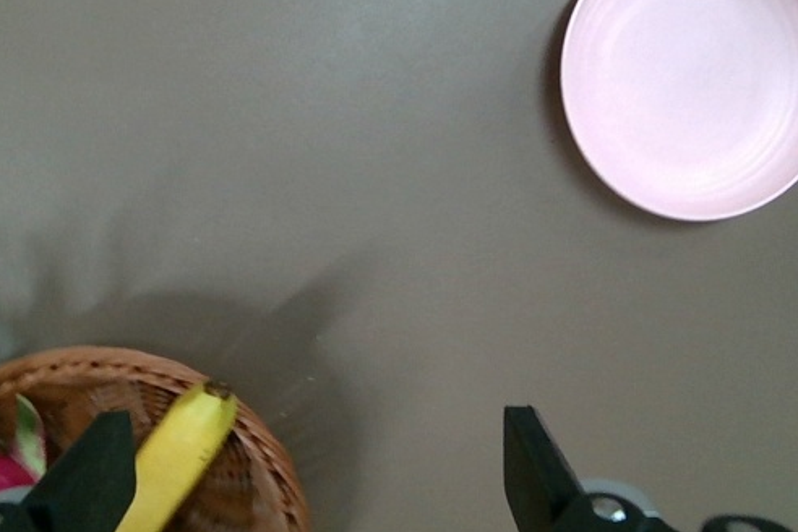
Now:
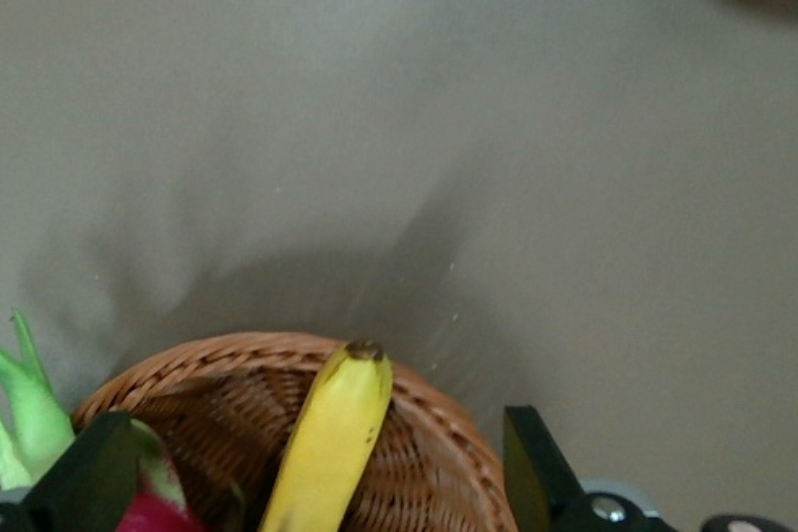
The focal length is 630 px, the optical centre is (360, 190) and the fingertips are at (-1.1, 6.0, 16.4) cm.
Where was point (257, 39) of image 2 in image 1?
[212, 117]
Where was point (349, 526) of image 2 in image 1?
[179, 531]
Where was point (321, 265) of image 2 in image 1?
[214, 309]
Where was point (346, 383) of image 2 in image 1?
[195, 410]
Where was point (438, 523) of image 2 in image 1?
out of view
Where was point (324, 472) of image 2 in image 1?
[162, 475]
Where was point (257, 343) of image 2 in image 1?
[140, 360]
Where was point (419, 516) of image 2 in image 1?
out of view
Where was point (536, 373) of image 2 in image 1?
[365, 442]
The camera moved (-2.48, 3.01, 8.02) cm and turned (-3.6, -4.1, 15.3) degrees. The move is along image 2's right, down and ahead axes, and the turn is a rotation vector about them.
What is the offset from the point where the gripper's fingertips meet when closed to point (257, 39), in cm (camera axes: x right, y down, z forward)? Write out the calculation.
Match in image 1: (212, 117)
Lens distortion: small
Corrected for the turn = (212, 117) rotated by (3.6, 4.1, -15.3) degrees = (238, 114)
Shift in y = 114 - 39 = 75 px
Pixels from centre = 114 - 190 = -76 px
Depth = (focal length · move down - pixels from centre · move ahead) / shift = (630 · 3.01 - (-76) · 8.02) / 75 = (1896.3 - (-609.52)) / 75 = 2505.82 / 75 = 33.4 cm
Right of the camera = (x - centre x) · depth / focal length = (257 - 360) · 33.4 / 630 = -5.5 cm
Down from the camera = (y - centre y) · depth / focal length = (39 - 190) · 33.4 / 630 = -8.0 cm
Offset = (right, down, depth) - fingertips = (-5.5, -8.0, 33.4) - (-1.1, 6.0, 16.4) = (-4.4, -14.0, 17.0) cm
Is that point where the fingertips would close? no
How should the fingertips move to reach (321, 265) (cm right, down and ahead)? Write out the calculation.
Match in image 1: (214, 309)
Lens distortion: small
Corrected for the turn = (214, 309) rotated by (3.6, 4.1, -15.3) degrees = (292, 295)
Shift in y = 295 - 265 = 30 px
Pixels from centre = 295 - 190 = 105 px
Depth = (focal length · move down - pixels from centre · move ahead) / shift = (630 · 3.01 - 105 · 8.02) / 30 = (1896.3 - 842.1) / 30 = 1054.2 / 30 = 35.1 cm
Right of the camera = (x - centre x) · depth / focal length = (321 - 360) · 35.1 / 630 = -2.2 cm
Down from the camera = (y - centre y) · depth / focal length = (265 - 190) · 35.1 / 630 = 4.2 cm
Offset = (right, down, depth) - fingertips = (-2.2, 4.2, 35.1) - (-1.1, 6.0, 16.4) = (-1.1, -1.8, 18.7) cm
Is that point where the fingertips would close? no
